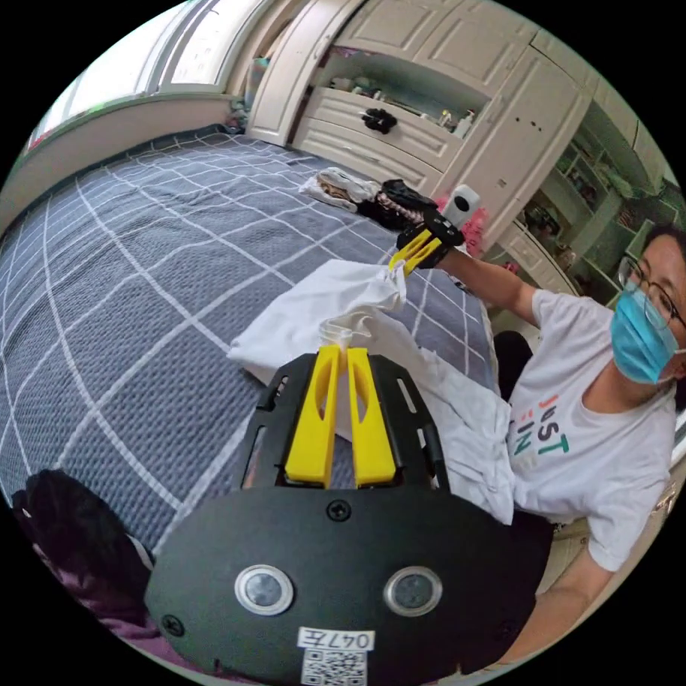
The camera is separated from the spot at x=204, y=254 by 339mm.
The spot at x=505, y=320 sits 1563mm from the camera.
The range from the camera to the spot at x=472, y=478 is 258mm.
